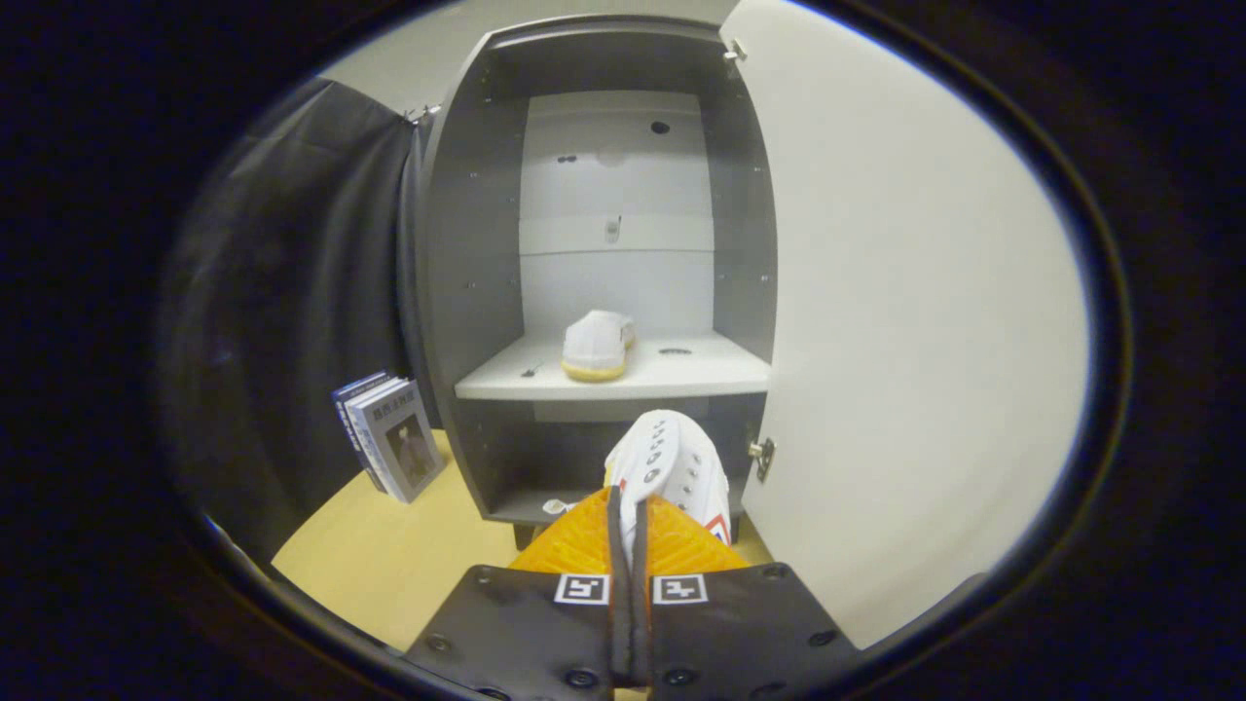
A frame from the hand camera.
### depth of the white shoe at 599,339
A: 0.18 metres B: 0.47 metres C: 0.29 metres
C

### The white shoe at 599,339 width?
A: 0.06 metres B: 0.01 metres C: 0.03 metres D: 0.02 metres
A

